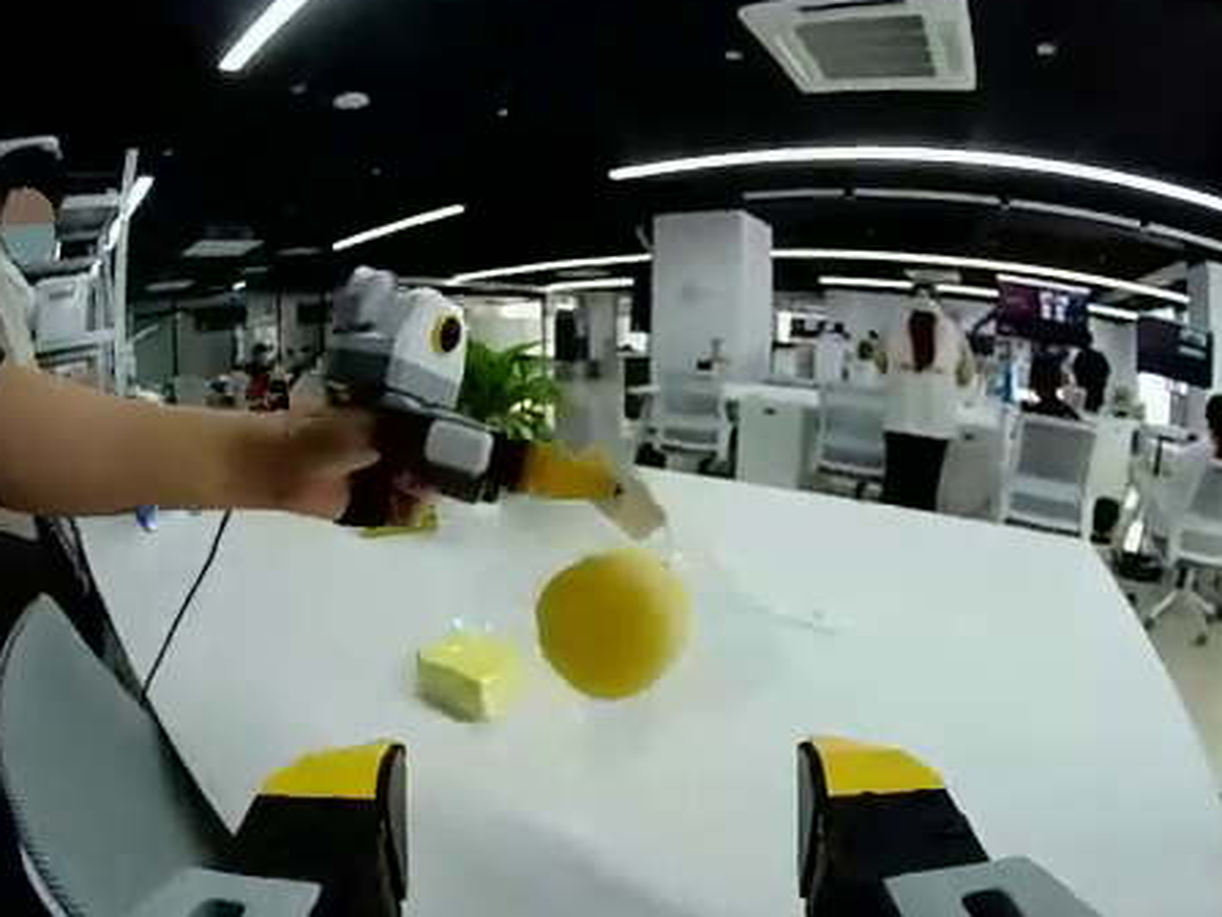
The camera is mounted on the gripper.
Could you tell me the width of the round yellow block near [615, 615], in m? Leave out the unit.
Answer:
0.074
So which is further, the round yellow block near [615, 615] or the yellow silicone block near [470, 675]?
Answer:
yellow silicone block
